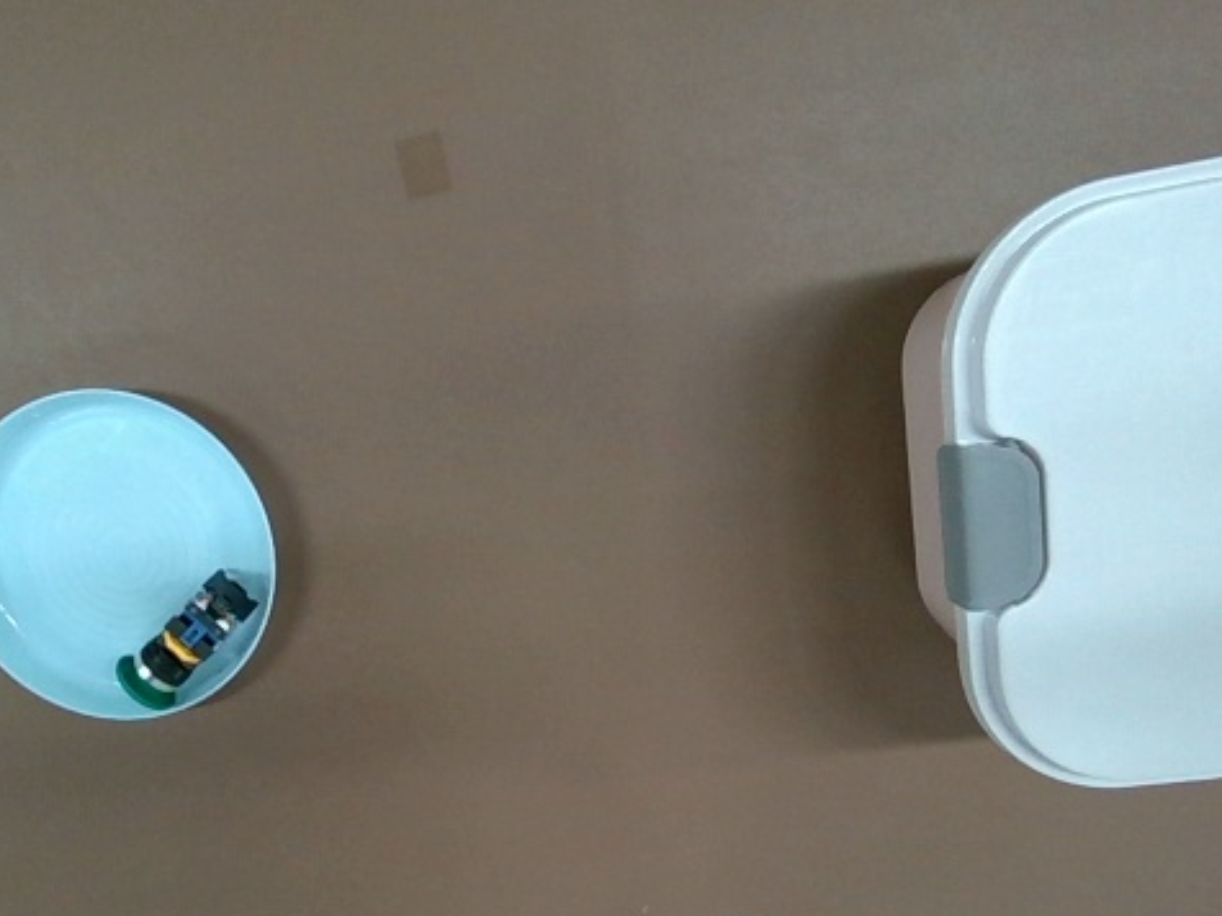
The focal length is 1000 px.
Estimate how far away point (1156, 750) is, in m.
0.396
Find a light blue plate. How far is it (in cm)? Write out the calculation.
Location: (99, 505)
Edges: (110, 392), (110, 719)
Span in the image = 719 - 392 = 327 px
True span ≈ 18.5 cm
Depth = focal length · true span / span in the image = 1000 · 18.5 / 327 = 56.6 cm
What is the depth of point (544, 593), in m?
0.556
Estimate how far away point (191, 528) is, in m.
0.557
